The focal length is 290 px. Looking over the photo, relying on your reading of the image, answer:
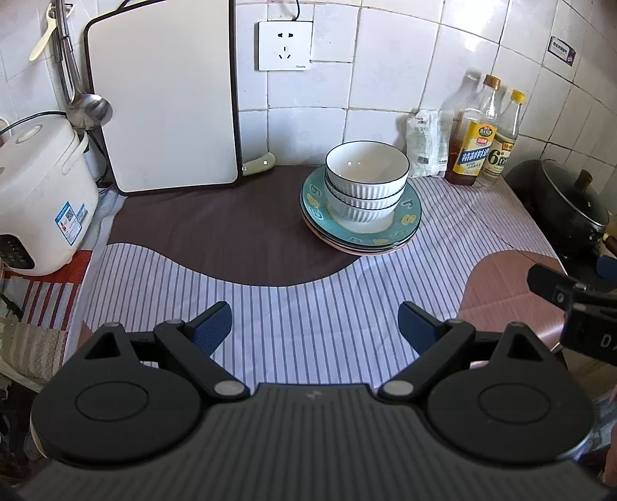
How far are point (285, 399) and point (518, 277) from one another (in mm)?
547

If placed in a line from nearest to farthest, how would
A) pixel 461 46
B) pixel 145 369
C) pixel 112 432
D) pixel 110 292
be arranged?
pixel 112 432, pixel 145 369, pixel 110 292, pixel 461 46

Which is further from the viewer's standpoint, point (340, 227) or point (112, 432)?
point (340, 227)

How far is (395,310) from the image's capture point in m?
0.39

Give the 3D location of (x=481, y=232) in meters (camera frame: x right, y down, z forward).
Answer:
(0.336, -0.012, 0.504)

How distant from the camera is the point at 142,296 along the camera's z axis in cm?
37.1

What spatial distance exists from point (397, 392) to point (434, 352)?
0.074 ft

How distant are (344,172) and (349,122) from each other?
0.549ft

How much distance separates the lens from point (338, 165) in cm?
43.1

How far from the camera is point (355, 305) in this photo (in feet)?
1.27

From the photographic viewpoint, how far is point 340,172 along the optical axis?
1.404 feet

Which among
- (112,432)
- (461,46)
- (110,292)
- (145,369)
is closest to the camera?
(112,432)

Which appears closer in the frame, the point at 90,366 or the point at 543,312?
the point at 90,366

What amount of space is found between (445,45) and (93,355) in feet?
2.04

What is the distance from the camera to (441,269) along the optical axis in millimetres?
439

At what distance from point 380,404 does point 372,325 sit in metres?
0.33

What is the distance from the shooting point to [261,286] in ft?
1.31

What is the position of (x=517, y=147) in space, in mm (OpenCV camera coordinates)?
(555, -245, 604)

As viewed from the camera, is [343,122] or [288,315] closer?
[288,315]

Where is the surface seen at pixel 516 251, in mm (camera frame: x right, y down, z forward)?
(413, 27, 477)

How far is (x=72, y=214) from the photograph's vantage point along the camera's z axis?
0.37 meters

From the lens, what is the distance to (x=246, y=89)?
459 millimetres

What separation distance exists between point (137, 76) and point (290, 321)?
46.2 cm
